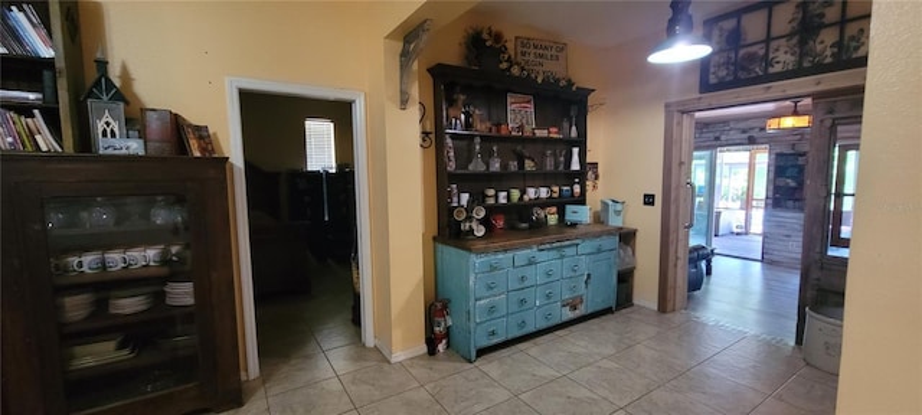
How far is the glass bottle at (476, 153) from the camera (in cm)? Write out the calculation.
Endpoints: (479, 136), (472, 171)
True size: about 29.8 cm
Apparent size = sqrt((479 - 472)^2 + (171 - 136)^2) = 36 px
Focal length: about 380 px
Distance from the camera = focal length * true size / apparent size = 380 * 29.8 / 36 = 314.6 cm
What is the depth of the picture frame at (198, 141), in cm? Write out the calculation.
Endpoints: (181, 123), (217, 154)
True size: about 27.3 cm
Apparent size = sqrt((217 - 181)^2 + (154 - 123)^2) = 48 px
Distance from the camera = focal length * true size / apparent size = 380 * 27.3 / 48 = 216.1 cm
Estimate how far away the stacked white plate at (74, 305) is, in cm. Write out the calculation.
Endpoints: (58, 307), (95, 307)
True size: about 19.0 cm
Apparent size = 95 - 58 = 37 px
Distance from the camera = focal length * true size / apparent size = 380 * 19.0 / 37 = 195.1 cm
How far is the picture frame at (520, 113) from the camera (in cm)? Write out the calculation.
Endpoints: (521, 93), (522, 134)
True size: about 37.1 cm
Apparent size = sqrt((522 - 521)^2 + (134 - 93)^2) = 41 px
Distance from the camera = focal length * true size / apparent size = 380 * 37.1 / 41 = 343.9 cm
